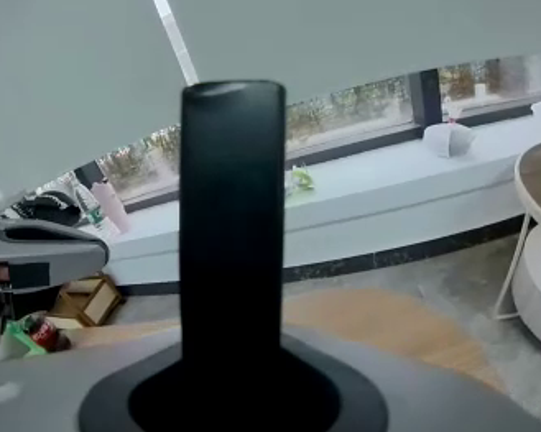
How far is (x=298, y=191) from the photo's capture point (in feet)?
2.937

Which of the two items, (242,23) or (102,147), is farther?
(102,147)

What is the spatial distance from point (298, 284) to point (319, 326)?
68.1 centimetres

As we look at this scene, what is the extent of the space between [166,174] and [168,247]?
1.457 feet

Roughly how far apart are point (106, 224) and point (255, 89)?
1.285 meters

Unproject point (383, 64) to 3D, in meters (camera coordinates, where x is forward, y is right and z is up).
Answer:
(0.724, 0.393, 0.503)

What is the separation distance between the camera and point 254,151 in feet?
0.199

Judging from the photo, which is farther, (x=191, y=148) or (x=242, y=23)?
(x=242, y=23)

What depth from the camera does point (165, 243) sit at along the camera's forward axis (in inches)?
38.46

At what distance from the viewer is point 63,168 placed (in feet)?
3.408

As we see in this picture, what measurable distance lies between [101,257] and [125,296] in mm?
1414

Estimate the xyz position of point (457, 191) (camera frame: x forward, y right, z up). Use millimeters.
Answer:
(748, 641, 76)

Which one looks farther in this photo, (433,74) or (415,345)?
(433,74)

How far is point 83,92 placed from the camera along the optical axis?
82.2 centimetres

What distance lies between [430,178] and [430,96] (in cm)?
34.7

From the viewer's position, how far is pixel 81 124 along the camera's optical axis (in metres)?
0.902

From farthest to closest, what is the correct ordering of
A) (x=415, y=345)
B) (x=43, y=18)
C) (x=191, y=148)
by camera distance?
(x=43, y=18) → (x=415, y=345) → (x=191, y=148)

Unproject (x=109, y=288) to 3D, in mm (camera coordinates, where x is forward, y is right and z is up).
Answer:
(1188, -883, -415)

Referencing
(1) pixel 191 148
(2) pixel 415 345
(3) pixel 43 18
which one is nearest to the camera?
(1) pixel 191 148

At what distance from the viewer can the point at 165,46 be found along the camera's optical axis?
2.392ft

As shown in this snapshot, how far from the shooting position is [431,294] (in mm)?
810

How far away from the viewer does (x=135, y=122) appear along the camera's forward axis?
2.933 feet

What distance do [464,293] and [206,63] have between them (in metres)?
1.226
